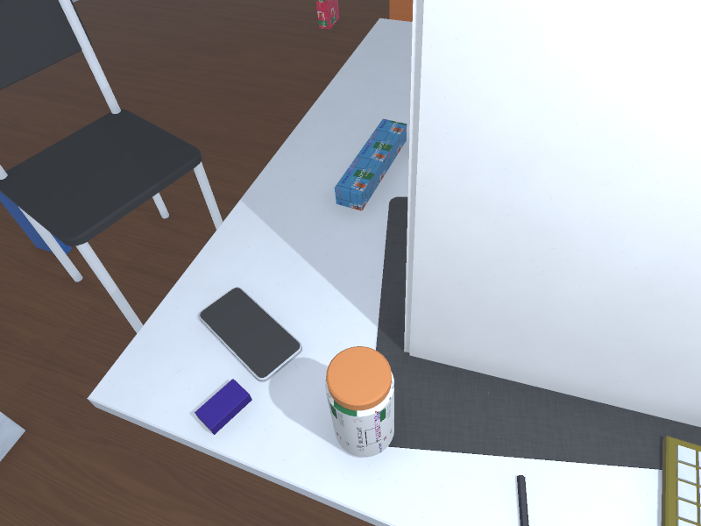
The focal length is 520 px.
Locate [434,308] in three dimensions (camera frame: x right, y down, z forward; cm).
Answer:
(9.0, 4.8, 55.5)

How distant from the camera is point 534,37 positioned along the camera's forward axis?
12.41 inches

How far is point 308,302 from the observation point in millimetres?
710

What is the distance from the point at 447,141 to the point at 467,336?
0.26 meters

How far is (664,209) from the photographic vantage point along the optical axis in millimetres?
376

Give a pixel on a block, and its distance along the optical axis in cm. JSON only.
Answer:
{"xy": [223, 406], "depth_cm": 60.1}

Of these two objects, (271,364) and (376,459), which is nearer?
(376,459)

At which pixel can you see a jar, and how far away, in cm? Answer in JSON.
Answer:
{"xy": [361, 401], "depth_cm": 47.0}

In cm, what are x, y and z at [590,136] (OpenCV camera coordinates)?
(16.3, -8.6, 35.2)

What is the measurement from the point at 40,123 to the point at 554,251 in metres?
2.68

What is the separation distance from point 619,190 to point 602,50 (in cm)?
11.0

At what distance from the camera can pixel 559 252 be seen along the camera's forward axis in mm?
439

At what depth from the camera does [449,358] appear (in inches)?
24.51

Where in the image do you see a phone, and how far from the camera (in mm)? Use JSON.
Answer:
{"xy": [251, 334], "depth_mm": 673}

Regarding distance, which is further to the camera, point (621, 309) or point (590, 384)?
point (590, 384)

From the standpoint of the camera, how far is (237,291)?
721 millimetres

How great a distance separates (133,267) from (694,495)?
1.72m

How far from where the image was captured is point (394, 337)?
0.66m

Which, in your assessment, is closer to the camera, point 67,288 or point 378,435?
point 378,435

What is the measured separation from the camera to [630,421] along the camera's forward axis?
57.4cm

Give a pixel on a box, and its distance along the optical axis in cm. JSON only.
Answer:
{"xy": [371, 165], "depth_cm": 83.5}
